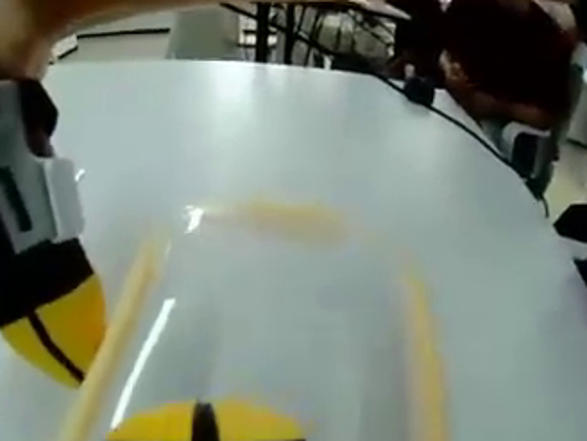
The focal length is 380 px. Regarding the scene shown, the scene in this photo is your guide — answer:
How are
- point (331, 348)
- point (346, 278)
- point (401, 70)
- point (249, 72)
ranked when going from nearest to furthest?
1. point (331, 348)
2. point (346, 278)
3. point (249, 72)
4. point (401, 70)

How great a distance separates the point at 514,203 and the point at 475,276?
0.588 ft

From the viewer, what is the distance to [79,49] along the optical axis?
361.4 centimetres

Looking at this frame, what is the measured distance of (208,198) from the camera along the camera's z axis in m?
0.346

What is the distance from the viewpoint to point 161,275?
0.266 metres

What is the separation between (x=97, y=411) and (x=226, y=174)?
0.263 meters

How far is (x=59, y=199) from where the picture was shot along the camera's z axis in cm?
11.6

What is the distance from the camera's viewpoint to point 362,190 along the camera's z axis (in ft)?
1.275

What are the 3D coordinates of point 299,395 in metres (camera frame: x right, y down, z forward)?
(0.008, 0.103, 0.210)

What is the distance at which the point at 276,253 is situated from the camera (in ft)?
0.987

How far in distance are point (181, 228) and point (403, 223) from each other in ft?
0.681

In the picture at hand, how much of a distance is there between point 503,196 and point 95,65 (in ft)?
2.565

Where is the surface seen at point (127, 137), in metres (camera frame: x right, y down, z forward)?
(-0.201, -0.106, 0.427)

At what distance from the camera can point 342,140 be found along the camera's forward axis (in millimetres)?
475

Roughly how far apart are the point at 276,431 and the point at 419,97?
0.659 m

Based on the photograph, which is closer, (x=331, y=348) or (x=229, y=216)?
(x=331, y=348)

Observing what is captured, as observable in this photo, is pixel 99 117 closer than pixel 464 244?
No

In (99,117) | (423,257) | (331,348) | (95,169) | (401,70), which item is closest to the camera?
(331,348)

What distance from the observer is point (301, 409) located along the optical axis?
0.664ft

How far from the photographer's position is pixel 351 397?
0.699 ft

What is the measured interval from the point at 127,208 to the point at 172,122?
189 mm

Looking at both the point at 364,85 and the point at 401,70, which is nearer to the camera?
the point at 364,85

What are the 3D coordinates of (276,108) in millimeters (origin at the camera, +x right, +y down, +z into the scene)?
(-20, -162, 534)
